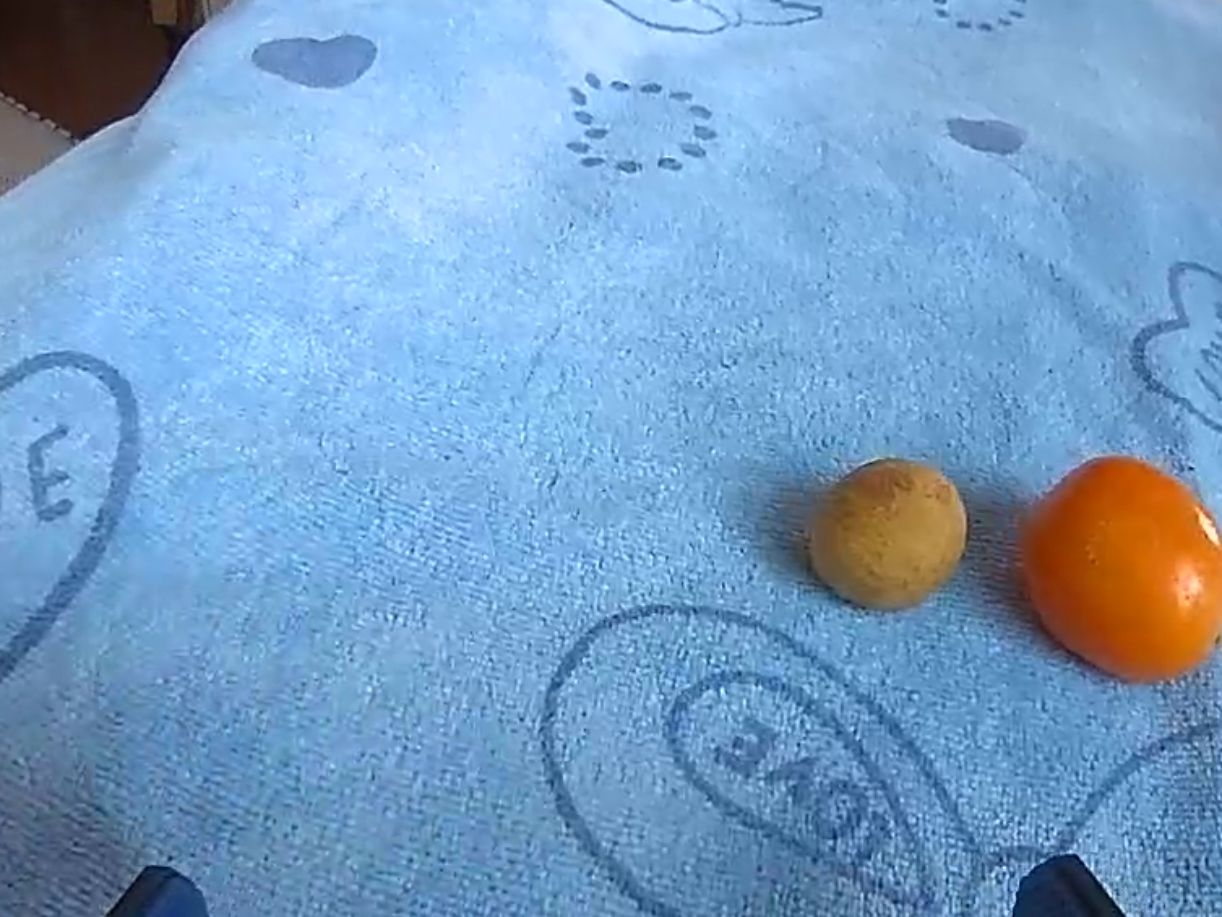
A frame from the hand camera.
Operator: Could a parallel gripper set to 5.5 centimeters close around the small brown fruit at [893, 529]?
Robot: Yes.
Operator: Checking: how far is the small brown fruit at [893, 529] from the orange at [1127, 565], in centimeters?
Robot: Roughly 4.1 centimeters.
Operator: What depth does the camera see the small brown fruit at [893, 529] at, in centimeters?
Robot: Maybe 16.4 centimeters.
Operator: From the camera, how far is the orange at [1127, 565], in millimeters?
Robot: The camera is 150 millimeters from the orange at [1127, 565].
